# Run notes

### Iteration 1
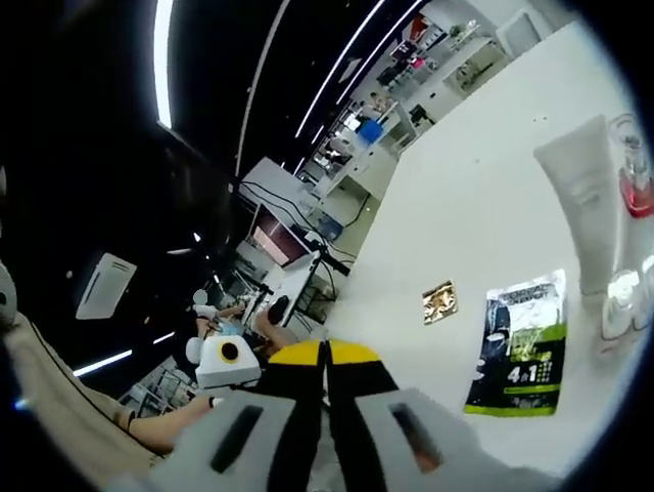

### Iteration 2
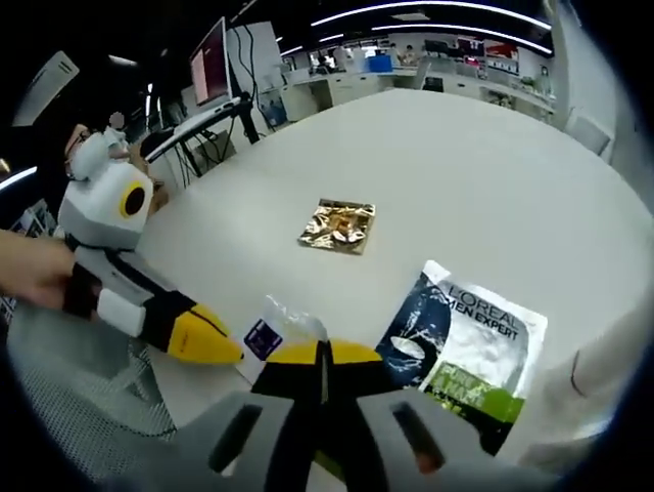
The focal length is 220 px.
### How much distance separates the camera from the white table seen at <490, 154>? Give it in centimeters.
25.3

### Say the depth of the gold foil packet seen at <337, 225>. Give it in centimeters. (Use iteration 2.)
20.9

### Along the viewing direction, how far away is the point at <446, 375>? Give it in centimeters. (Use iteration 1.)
20.6

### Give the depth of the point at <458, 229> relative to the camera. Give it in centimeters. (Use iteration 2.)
17.2

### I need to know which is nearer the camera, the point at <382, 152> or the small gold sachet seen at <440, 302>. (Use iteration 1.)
small gold sachet seen at <440, 302>

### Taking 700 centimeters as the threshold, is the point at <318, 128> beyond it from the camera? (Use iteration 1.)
No.

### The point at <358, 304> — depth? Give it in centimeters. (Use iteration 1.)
54.4

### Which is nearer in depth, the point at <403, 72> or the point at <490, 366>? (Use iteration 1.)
point at <490, 366>

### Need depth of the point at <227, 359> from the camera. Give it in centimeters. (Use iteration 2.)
11.3

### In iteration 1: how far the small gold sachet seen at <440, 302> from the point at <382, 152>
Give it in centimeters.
255.9

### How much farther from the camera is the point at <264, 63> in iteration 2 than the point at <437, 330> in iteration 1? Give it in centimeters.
246.5

